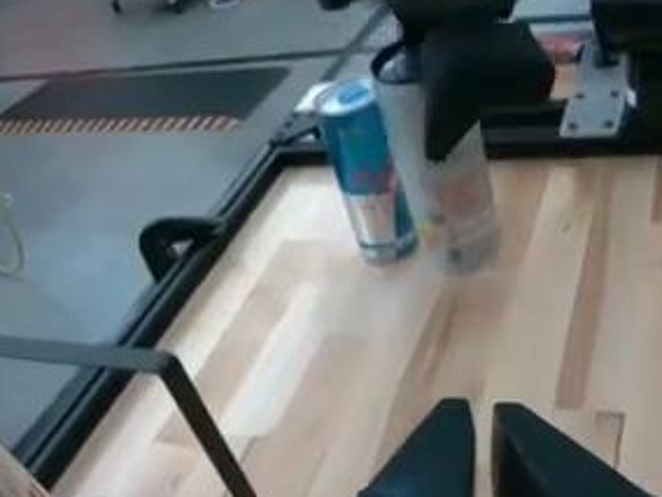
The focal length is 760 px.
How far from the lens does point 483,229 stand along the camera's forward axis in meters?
0.555

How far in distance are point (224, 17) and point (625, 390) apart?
3825 millimetres

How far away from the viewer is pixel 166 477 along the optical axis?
0.490 m

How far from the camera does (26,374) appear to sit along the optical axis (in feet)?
6.702

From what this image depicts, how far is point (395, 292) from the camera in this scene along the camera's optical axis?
571mm

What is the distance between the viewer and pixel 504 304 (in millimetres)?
525

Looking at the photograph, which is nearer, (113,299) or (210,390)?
(210,390)

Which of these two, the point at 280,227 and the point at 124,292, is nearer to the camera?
the point at 280,227

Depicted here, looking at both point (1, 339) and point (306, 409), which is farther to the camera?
point (306, 409)

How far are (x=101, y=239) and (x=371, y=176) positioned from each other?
2.099m

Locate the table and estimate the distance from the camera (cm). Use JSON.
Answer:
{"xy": [616, 318], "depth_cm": 48.3}

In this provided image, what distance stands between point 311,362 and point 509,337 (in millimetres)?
141

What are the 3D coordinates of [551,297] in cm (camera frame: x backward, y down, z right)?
(-51.8, 3.5, 15.6)

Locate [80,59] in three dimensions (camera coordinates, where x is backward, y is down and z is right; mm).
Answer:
(-4034, -944, -1248)

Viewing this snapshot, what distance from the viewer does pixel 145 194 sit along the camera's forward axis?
8.821 feet

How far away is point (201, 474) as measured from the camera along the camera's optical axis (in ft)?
1.584

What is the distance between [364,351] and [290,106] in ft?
8.145

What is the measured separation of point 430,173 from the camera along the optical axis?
1.720 feet
